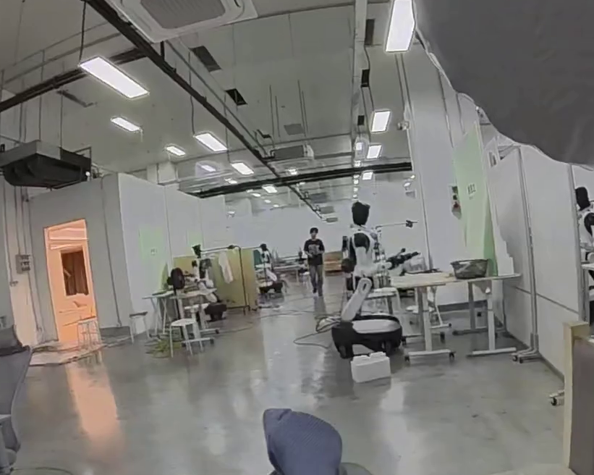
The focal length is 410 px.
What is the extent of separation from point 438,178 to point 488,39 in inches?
199.19

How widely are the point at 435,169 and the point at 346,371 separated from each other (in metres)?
3.40

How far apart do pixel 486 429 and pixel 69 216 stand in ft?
23.72

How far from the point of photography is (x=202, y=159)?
7886 millimetres

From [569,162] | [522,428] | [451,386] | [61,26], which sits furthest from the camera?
[61,26]

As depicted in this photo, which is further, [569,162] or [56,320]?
[56,320]

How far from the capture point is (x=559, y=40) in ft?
2.36

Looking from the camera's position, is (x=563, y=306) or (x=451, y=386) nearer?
(x=563, y=306)

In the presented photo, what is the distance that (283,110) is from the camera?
8.41 metres

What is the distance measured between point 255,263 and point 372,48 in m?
4.30

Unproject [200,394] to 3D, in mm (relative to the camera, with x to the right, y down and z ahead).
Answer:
(-884, 1374, 3428)

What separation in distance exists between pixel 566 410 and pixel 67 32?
279.39 inches

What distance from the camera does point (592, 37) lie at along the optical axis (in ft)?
2.20

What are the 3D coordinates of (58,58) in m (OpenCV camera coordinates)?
(-3.860, -2.999, 5.673)

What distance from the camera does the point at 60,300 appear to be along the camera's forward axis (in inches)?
257.95

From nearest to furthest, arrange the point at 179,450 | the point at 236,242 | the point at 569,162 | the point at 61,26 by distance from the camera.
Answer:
the point at 569,162 → the point at 179,450 → the point at 61,26 → the point at 236,242

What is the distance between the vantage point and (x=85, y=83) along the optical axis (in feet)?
21.00

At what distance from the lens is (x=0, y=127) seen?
6118mm

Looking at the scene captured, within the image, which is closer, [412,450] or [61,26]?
[412,450]

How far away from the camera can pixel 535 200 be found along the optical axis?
2.77 meters

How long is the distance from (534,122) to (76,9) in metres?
6.21

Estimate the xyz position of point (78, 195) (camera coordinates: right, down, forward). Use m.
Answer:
(-3.943, -0.851, 6.827)

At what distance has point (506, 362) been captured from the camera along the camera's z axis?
3001 millimetres
